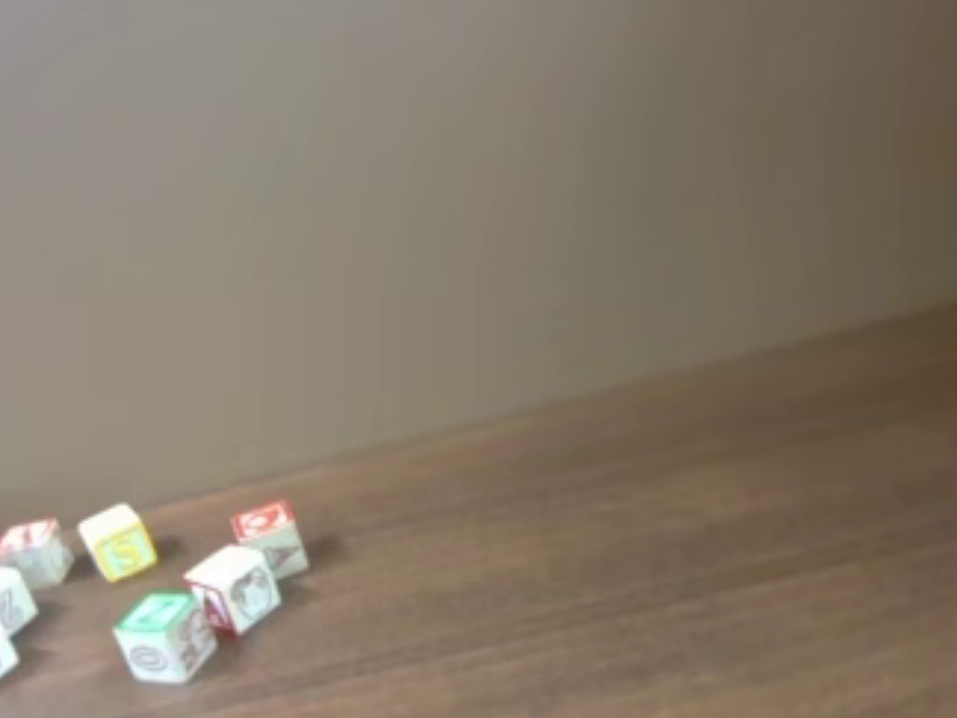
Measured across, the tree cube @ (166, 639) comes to 3.8 centimetres.
